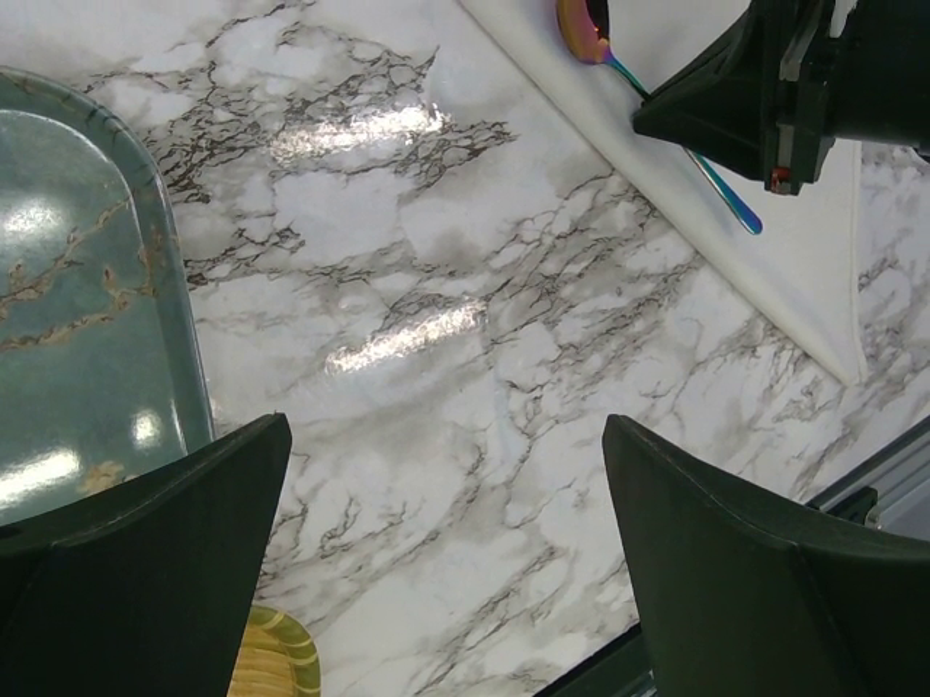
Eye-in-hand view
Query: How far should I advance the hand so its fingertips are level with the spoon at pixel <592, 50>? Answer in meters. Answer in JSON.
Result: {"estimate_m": 0.214}
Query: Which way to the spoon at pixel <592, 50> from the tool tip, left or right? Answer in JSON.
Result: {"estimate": "right"}
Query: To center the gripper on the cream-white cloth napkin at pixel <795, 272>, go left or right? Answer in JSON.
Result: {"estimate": "right"}
